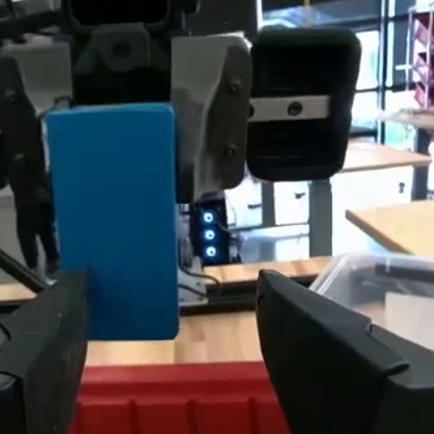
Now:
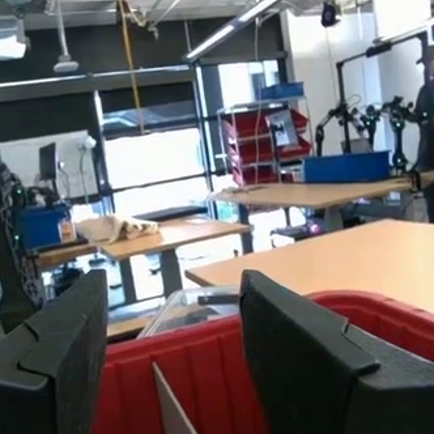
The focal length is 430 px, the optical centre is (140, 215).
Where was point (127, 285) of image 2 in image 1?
[266, 207]
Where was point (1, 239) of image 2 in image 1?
moved
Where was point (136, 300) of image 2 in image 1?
[275, 224]
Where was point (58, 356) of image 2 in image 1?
on the gripper
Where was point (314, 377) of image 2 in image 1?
on the gripper
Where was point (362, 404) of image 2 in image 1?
on the gripper
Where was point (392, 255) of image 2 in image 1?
out of view
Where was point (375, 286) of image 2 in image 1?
out of view
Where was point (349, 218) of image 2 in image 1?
out of view
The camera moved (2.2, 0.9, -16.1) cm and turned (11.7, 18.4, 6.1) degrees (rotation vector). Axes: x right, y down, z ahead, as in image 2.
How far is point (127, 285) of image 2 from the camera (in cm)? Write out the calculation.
Same point in image 1: (266, 207)
Lens distortion: small
With the camera's turn undone = (266, 207) rotated by (-11.7, -18.4, -6.1) degrees = (128, 289)
Disparity in y = 289 - 285 = 4 px, too small to triangulate
Depth by eye ≈ 343.4 cm
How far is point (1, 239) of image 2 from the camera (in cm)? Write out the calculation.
Same point in image 1: it moved, so can't triangulate
Depth by eye ≈ 69.9 cm
